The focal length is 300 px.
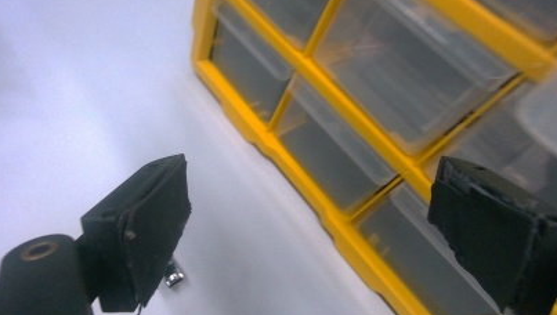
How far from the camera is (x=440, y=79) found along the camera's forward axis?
0.594 ft

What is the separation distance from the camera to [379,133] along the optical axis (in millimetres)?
222

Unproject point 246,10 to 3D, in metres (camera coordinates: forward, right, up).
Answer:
(0.268, -0.028, 0.132)

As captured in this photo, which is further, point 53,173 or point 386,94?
point 53,173

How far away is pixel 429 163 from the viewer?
0.21m

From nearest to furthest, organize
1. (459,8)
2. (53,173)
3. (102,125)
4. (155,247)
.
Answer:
(155,247), (459,8), (53,173), (102,125)

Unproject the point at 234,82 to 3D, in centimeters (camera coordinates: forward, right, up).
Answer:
(33.1, -4.9, 8.3)

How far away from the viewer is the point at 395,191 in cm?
22.4

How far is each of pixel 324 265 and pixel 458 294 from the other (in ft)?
0.35

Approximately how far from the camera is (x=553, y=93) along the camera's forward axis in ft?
0.46

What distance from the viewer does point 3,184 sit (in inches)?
8.85

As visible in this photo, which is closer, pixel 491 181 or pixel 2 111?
pixel 491 181

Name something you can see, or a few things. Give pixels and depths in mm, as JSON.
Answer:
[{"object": "clipper", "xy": [173, 275], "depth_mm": 219}]

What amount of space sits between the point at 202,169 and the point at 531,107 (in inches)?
9.81

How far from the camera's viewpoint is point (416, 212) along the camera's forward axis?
0.22 metres

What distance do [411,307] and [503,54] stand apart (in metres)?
0.21

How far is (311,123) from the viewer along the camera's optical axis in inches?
10.58

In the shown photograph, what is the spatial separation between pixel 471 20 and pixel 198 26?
259 millimetres
